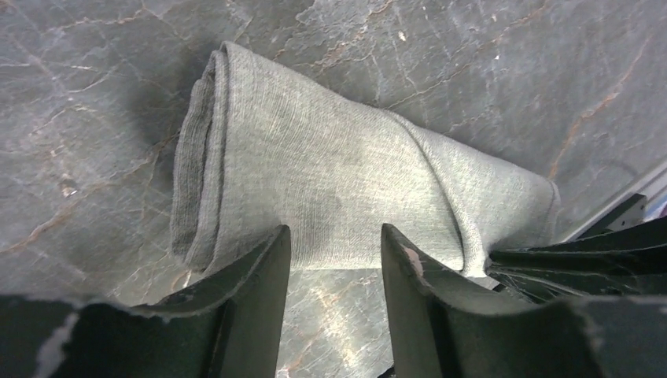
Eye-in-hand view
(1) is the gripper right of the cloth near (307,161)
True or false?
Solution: True
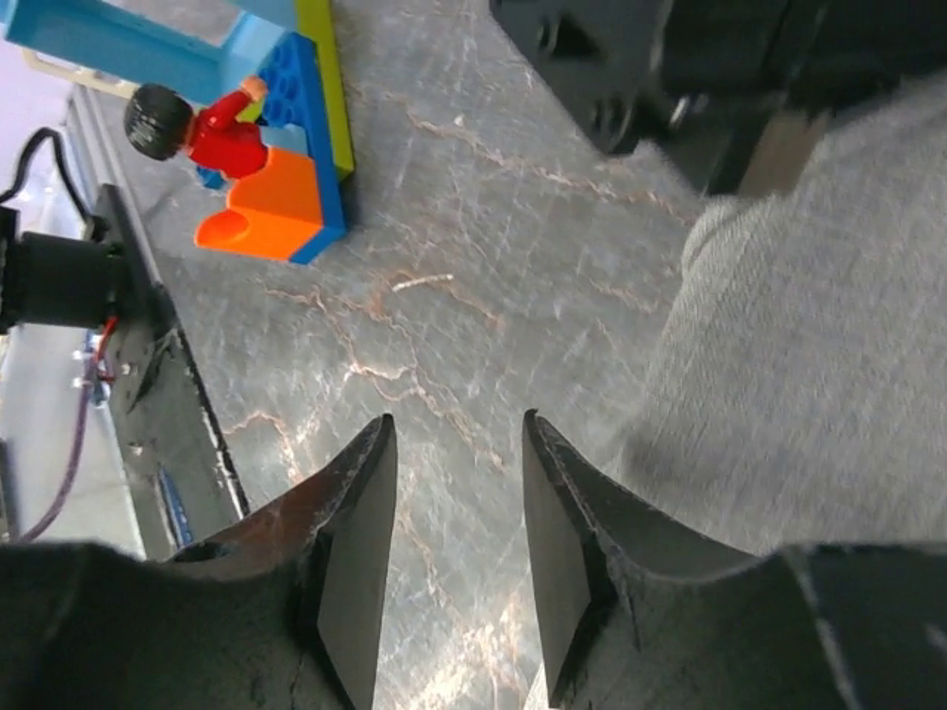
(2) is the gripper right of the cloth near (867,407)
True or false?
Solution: False
